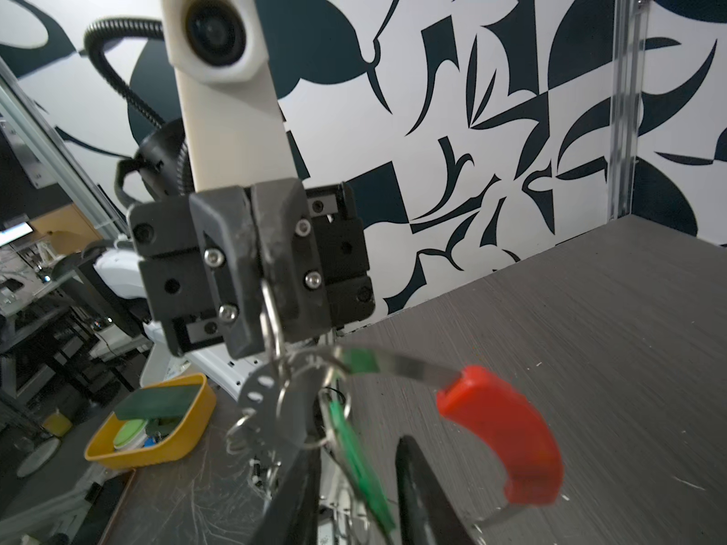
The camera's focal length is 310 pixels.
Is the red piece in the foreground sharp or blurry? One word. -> Blurry
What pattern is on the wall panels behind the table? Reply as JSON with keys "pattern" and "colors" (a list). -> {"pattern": "abstract curved and leaf-like shapes", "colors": ["white", "dark"]}
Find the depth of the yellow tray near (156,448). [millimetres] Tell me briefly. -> Its depth is about 552 mm.
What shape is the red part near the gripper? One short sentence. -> It's a thick, curved arc.
